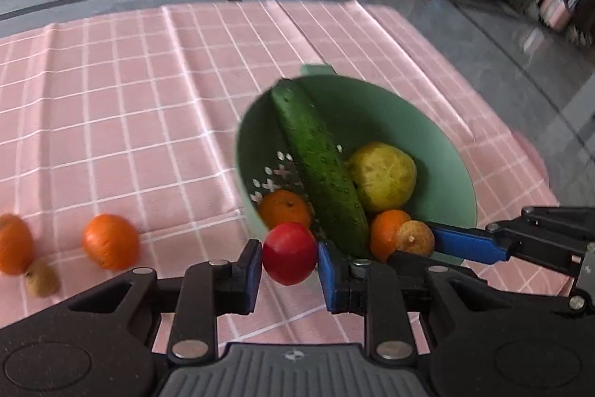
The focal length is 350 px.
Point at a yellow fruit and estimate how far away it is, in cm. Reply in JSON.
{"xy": [380, 174], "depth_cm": 27.9}
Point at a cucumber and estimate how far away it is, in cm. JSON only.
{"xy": [320, 165], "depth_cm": 26.0}
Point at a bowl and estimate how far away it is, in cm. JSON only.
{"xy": [455, 160], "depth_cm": 28.4}
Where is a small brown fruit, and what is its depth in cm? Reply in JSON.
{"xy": [41, 276], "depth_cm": 18.7}
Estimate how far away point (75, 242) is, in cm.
22.9
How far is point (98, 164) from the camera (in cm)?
27.5
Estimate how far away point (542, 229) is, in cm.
14.6
